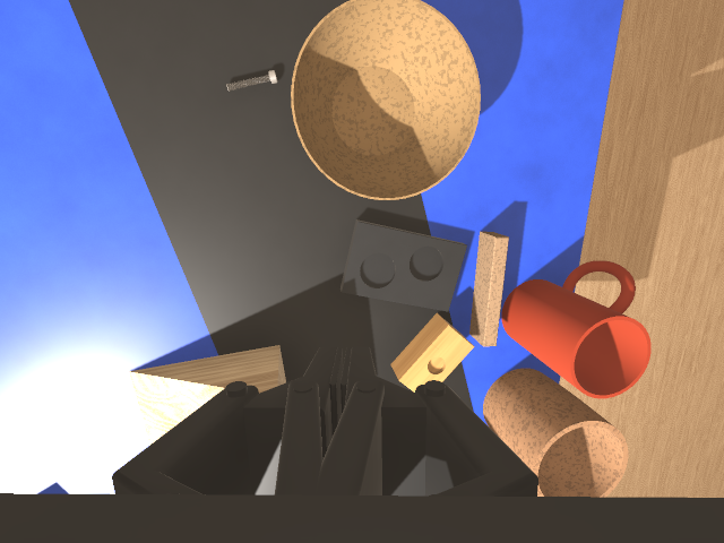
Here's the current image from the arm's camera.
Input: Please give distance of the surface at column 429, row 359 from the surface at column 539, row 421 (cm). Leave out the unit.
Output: 10.5
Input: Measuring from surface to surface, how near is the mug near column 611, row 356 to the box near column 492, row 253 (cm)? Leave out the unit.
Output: 1.9
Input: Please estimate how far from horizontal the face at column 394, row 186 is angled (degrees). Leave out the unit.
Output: 63
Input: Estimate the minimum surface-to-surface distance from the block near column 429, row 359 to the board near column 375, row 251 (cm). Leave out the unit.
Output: 0.6
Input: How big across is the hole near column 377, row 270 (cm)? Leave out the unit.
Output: 3.2
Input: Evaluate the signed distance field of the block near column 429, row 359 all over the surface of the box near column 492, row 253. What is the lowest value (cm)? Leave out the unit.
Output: 0.9
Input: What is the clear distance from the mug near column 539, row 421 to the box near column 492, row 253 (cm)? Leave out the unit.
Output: 5.3
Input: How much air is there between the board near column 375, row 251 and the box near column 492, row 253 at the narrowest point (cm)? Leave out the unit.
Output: 1.6
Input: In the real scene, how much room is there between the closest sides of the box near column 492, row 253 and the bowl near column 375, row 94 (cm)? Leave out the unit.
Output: 8.2
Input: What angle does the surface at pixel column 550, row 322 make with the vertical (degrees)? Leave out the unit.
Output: 0
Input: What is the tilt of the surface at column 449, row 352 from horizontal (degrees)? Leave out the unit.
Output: 1
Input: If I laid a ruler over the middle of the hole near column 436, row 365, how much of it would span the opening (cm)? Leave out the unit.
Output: 1.7
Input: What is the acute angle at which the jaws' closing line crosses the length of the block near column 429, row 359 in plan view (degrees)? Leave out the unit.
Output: 47
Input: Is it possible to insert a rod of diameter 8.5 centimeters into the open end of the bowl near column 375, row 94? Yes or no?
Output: yes
